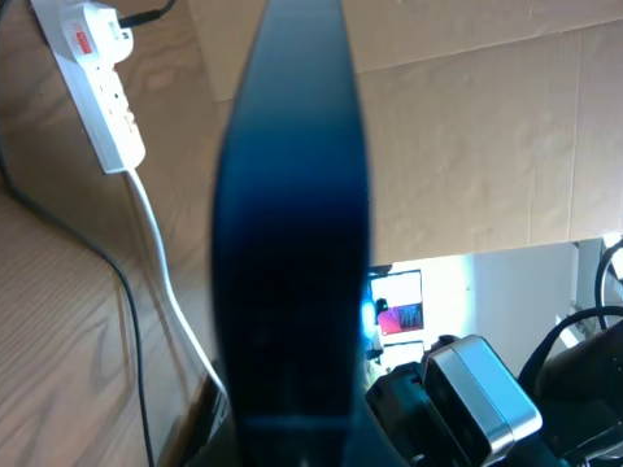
1. What is the depth value of pixel column 496, row 420? Round it.
The z-distance from the camera to pixel column 496, row 420 is 0.15m.
2. What is the depth value of pixel column 415, row 299? Round it.
The z-distance from the camera to pixel column 415, row 299 is 2.91m.
3. What is the depth value of pixel column 403, row 344? Round it.
The z-distance from the camera to pixel column 403, row 344 is 3.01m.
4. What is the depth value of pixel column 486, row 239? Round it.
The z-distance from the camera to pixel column 486, row 239 is 0.89m.
